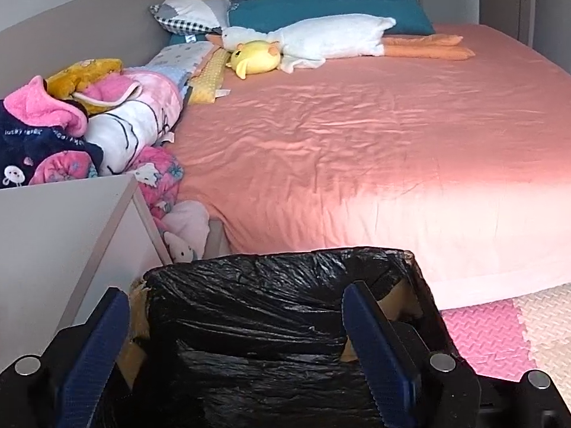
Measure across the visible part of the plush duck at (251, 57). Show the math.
Actual size ≈ 21.7 cm
Endpoints: (228, 65), (280, 49)
Size in pixels = √((280 − 228)² + (65 − 49)²) = 54 px
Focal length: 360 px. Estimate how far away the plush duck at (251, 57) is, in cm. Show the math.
Distance from the camera = focal length × actual size / size in pixels = 360 × 21.7 / 54 = 144.7 cm
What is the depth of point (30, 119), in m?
0.60
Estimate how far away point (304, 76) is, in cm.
130.6
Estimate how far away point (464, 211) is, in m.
0.72
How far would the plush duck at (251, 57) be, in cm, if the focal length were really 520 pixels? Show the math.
Distance from the camera = focal length × actual size / size in pixels = 520 × 21.7 / 54 = 209.0 cm
